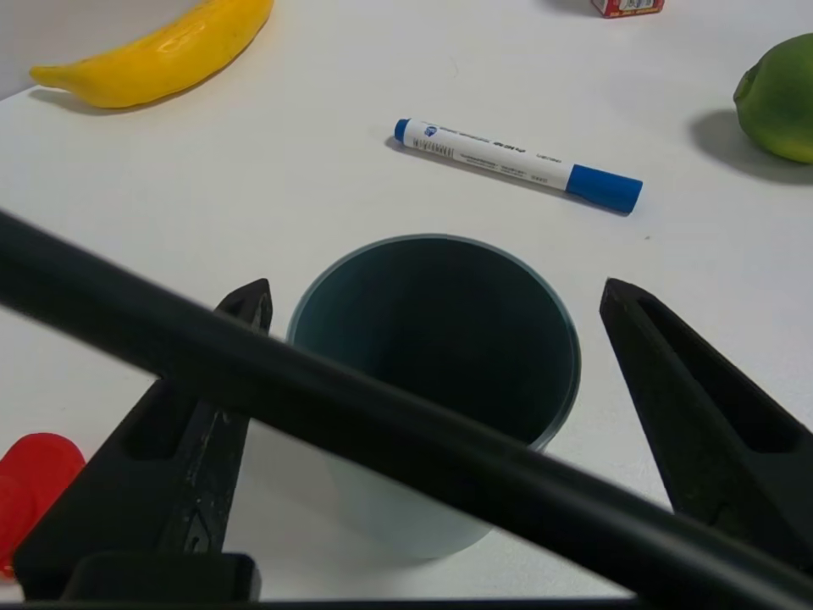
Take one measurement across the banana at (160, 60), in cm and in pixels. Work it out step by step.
Real span ≈ 4.0 cm
Edge pixels: (150, 33), (174, 94)
Apparent span = sqrt((174 - 150)^2 + (94 - 33)^2) = 66 px
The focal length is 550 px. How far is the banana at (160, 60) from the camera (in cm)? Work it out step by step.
Distance = focal length * real span / apparent span = 550 * 4.0 / 66 = 33.3 cm
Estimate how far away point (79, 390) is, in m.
0.246
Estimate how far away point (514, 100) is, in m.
0.358
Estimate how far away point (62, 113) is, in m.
0.365
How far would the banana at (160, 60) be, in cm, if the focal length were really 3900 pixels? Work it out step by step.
Distance = focal length * real span / apparent span = 3900 * 4.0 / 66 = 236.4 cm
